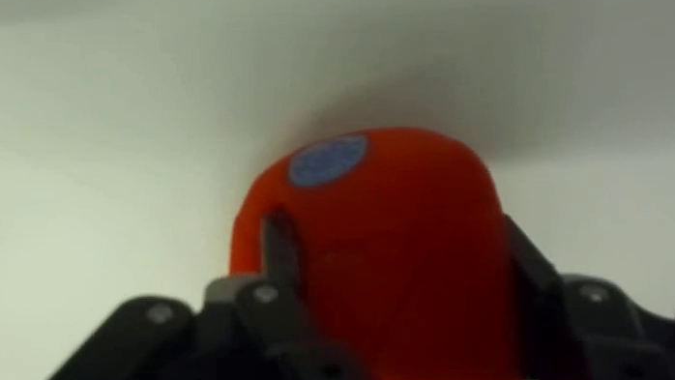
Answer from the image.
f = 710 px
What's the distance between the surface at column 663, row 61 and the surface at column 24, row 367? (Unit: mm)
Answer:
about 214 mm
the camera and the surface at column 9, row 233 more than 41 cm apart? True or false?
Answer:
false
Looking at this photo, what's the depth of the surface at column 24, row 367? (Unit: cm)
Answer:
about 22.9 cm
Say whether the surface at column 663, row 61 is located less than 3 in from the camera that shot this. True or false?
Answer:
false
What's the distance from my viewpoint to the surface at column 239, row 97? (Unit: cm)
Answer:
about 20.0 cm
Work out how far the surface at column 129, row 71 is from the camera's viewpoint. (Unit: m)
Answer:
about 0.196 m
